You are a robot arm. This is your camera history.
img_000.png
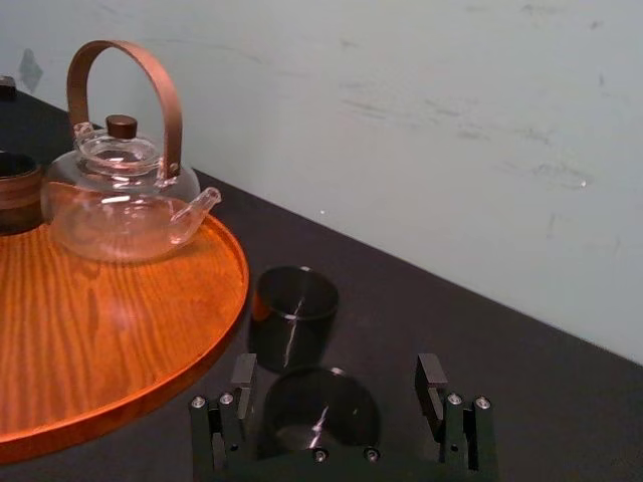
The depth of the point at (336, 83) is 47.1 centimeters.
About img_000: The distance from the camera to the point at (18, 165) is 39.1 centimeters.
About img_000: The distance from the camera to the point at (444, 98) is 42.4 centimeters.
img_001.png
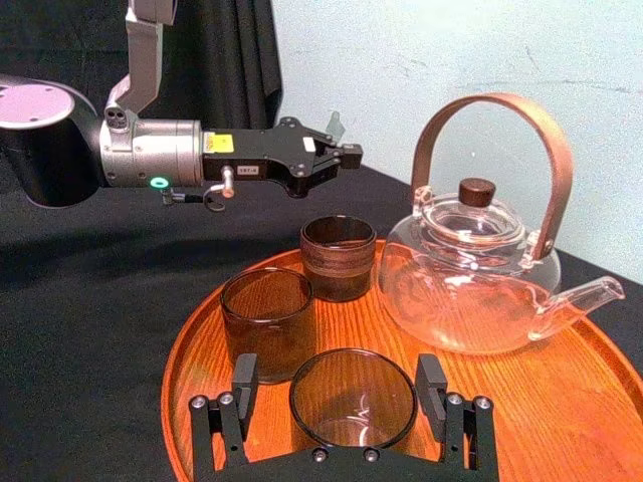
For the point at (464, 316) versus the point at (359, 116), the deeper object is the point at (359, 116).
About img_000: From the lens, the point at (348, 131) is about 48.6 centimeters away.
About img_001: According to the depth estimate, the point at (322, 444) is 18.1 centimeters from the camera.
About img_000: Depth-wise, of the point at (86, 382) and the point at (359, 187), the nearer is the point at (86, 382).
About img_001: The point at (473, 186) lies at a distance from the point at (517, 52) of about 27.0 centimeters.
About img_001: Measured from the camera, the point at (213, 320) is 34.7 centimeters away.
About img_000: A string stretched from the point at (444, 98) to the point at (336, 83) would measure 13.0 centimeters.
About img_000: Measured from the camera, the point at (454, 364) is 35.4 centimeters away.
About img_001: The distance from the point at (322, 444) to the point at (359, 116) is 66.6 centimeters.
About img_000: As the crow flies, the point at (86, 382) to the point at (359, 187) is 35.9 centimeters.
